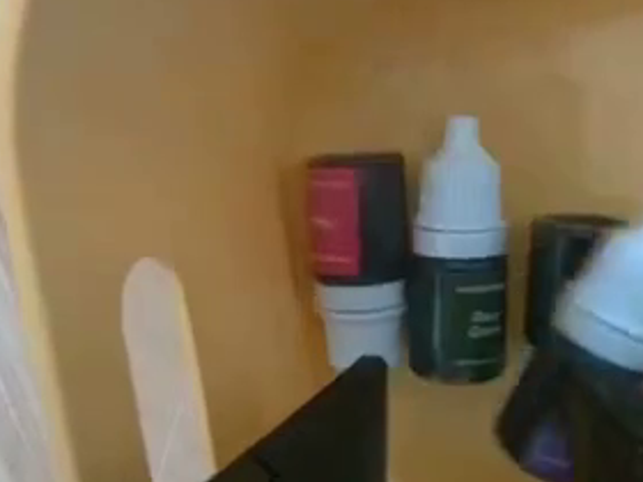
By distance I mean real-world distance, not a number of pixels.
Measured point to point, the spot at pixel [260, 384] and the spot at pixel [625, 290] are 61mm apart.
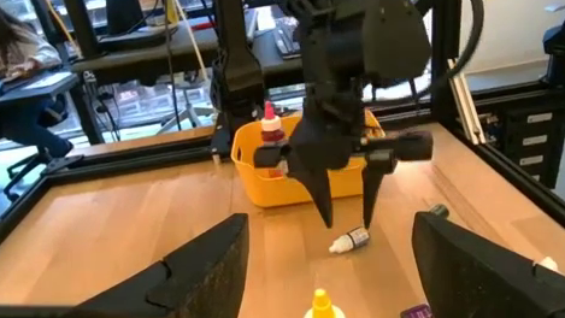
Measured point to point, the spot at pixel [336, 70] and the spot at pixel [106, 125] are 2184mm apart.
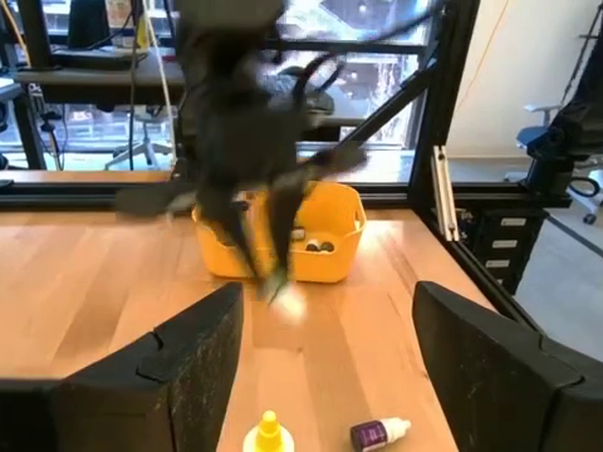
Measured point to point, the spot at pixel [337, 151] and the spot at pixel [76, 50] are 905mm apart.
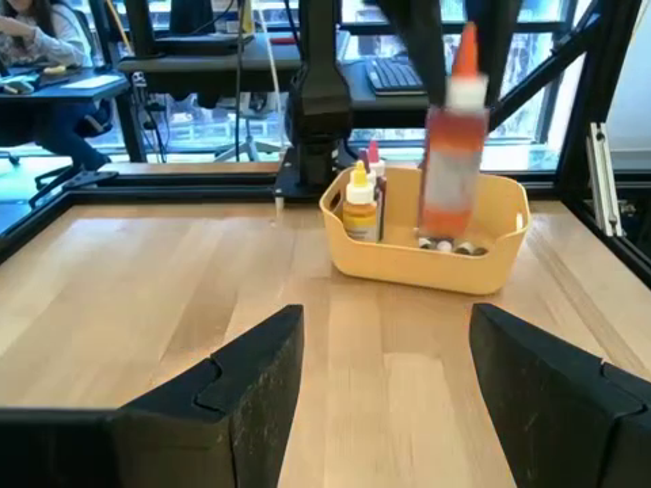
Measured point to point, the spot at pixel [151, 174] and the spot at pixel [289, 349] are 695mm apart.
